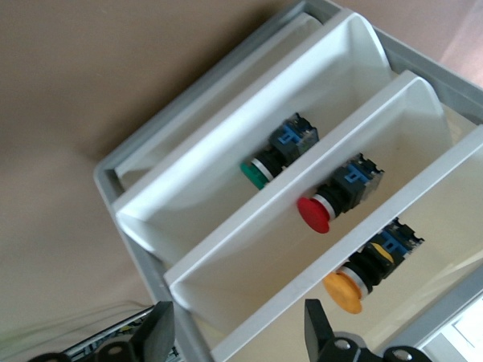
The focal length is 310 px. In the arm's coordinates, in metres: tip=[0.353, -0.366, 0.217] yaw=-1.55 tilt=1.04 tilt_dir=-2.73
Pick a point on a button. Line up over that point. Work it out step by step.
Button: pixel (345, 291)
Spot straight below the gripper: (102, 86)
Error right in the picture ~ 0.073 m
Error up in the picture ~ -0.050 m
Picture right, in the arm's axes = (cos(yaw), sin(yaw)) = (cos(-1.55), sin(-1.55)) = (0.021, -1.000)
Picture up, in the arm's axes = (-sin(yaw), cos(yaw)) = (1.000, 0.021)
Move = error right * picture right + error up * picture up = 0.073 * (0.021, -1.000) + (-0.050) * (1.000, 0.021) = (-0.048, -0.074) m
Goal = tip + move = (0.353, -0.366) + (-0.048, -0.074) = (0.305, -0.440) m
Distance to move = sqrt((-0.048)**2 + (-0.074)**2) = 0.088 m
Already lined up (within 0.02 m)? 0.088 >= 0.02, so no
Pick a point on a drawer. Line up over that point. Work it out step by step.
Drawer: pixel (450, 217)
Spot straight below the gripper: (102, 86)
Error right in the picture ~ 0.252 m
Error up in the picture ~ -0.130 m
Picture right, in the arm's axes = (cos(yaw), sin(yaw)) = (cos(-1.55), sin(-1.55)) = (0.021, -1.000)
Picture up, in the arm's axes = (-sin(yaw), cos(yaw)) = (1.000, 0.021)
Move = error right * picture right + error up * picture up = 0.252 * (0.021, -1.000) + (-0.130) * (1.000, 0.021) = (-0.125, -0.255) m
Goal = tip + move = (0.353, -0.366) + (-0.125, -0.255) = (0.228, -0.621) m
Distance to move = sqrt((-0.125)**2 + (-0.255)**2) = 0.284 m
Already lined up (within 0.02 m)? 0.284 >= 0.02, so no
